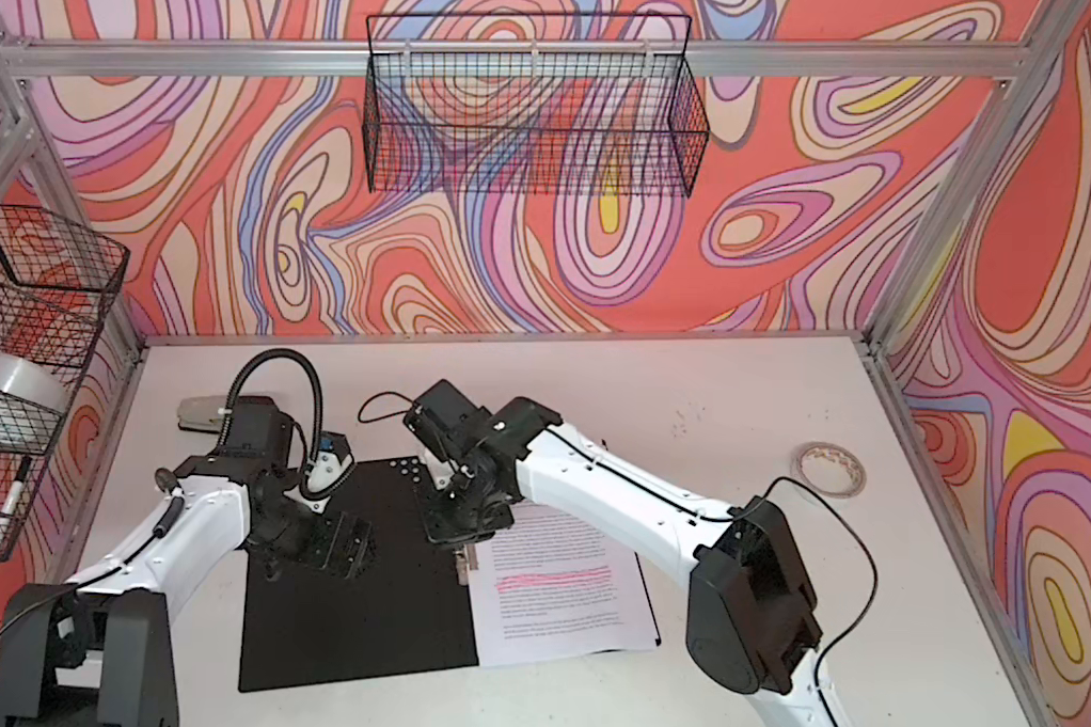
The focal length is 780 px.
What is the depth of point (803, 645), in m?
0.61
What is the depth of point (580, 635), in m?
0.92
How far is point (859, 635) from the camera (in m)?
0.59
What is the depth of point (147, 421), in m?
1.13
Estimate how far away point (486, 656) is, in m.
0.90
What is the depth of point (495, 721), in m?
0.86
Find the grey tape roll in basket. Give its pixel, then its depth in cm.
(45, 390), 75.0 cm
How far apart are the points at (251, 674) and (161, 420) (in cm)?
42.0
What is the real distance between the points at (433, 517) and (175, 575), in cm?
33.2
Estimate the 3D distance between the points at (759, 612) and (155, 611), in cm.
40.9
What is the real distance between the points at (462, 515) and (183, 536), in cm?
31.4
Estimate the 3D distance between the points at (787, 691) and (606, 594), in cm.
36.5
